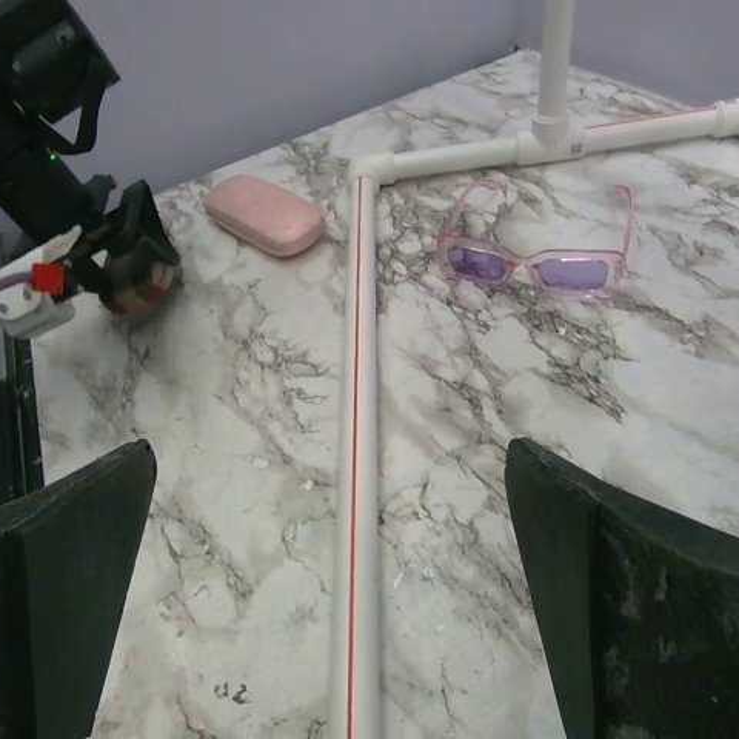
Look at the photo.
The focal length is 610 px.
- Estimate the pink case @ (257, 211)'s real width, not how big it looks in the image. Answer in centimetres.
- 7 centimeters
- Taking depth into account, what's the distance between the white pipe @ (356, 715) and the pink case @ (257, 211)? Answer in centimetres.
- 45 centimeters
